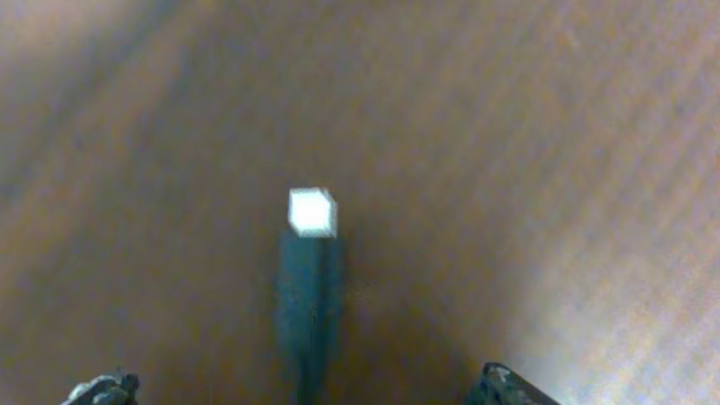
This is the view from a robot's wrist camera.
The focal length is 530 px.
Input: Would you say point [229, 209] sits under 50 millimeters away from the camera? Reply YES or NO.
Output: NO
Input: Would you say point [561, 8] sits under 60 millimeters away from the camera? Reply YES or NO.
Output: NO
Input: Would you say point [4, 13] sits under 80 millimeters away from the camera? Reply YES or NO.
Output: NO
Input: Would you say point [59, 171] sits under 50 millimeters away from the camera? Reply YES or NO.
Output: NO
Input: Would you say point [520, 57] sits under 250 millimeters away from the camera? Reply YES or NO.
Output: YES
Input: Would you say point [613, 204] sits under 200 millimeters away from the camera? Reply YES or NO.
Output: YES
